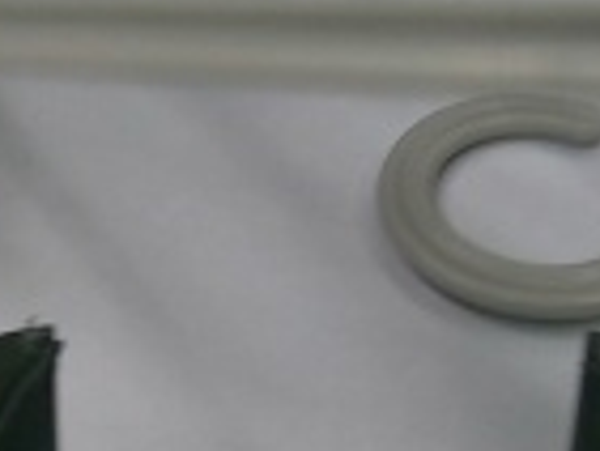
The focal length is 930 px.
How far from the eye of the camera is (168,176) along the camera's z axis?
21.7 cm

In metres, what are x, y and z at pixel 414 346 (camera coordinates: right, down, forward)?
(0.022, 0.024, 0.180)

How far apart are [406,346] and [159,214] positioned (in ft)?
0.212

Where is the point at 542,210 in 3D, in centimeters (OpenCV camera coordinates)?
(5.1, -0.3, 20.3)

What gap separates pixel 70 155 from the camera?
0.223 m

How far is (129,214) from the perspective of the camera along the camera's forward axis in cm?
20.9

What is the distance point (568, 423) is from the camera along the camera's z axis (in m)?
0.167

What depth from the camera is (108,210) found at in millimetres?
210

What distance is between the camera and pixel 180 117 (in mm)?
231

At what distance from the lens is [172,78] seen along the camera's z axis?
24.2 cm

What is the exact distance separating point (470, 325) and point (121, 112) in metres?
0.104

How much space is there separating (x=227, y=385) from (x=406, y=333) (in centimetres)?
3.6

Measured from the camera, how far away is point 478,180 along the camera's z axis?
21.0 centimetres

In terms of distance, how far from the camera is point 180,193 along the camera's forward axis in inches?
8.36

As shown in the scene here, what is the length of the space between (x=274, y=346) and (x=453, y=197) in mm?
54

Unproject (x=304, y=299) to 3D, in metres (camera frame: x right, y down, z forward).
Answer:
(0.001, 0.015, 0.189)
